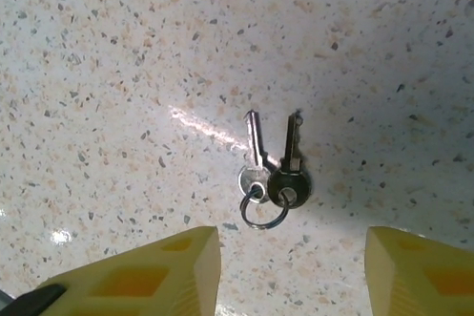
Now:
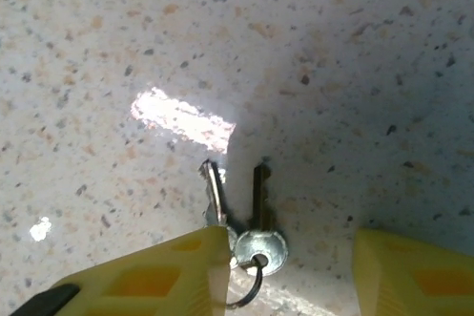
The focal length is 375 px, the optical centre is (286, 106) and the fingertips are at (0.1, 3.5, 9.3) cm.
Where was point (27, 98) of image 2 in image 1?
[111, 57]
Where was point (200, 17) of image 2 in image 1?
out of view
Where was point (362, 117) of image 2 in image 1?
[378, 77]
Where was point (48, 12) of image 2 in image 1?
out of view
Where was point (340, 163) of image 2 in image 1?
[358, 115]
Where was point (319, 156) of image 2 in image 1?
[341, 108]
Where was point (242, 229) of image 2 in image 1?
[275, 169]
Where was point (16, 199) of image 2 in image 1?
[91, 141]
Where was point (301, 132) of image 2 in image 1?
[329, 88]
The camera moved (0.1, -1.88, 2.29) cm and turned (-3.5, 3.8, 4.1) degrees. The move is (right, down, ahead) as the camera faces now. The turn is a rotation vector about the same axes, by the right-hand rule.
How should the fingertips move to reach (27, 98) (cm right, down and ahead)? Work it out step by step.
Match in image 1: (111, 57)
Lens distortion: small
Corrected for the turn = (111, 57) rotated by (3.5, -3.8, -4.1) degrees = (74, 46)
Shift in y = 46 - 98 = -52 px
Pixels from centre = 46 - 106 = -60 px
Depth = (focal length * move down - pixels from centre * move ahead) / shift = (375 * (-1.88) - (-60) * 2.29) / (-52) = (-705 - (-137.4)) / (-52) = -567.6 / (-52) = 10.9 cm
Right of the camera = (x - centre x) * depth / focal length = (27 - 286) * 10.9 / 375 = -7.5 cm
Down from the camera = (y - centre y) * depth / focal length = (98 - 106) * 10.9 / 375 = -0.2 cm
From the fingertips = (right, down, depth) - fingertips = (-7.5, -0.2, 10.9) - (0.1, 3.5, 9.3) = (-7.6, -3.7, 1.6) cm
Between the fingers? no
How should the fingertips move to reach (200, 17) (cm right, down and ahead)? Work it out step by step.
Match in image 1: out of view, so can't triangulate
Depth ~ 8.7 cm
Right of the camera = (x - centre x) * depth / focal length = (200 - 286) * 8.7 / 375 = -2.0 cm
Down from the camera = (y - centre y) * depth / focal length = (17 - 106) * 8.7 / 375 = -2.1 cm
From the fingertips = (right, down, depth) - fingertips = (-2.0, -2.1, 8.7) - (0.1, 3.5, 9.3) = (-2.1, -5.6, -0.6) cm
Between the fingers? no
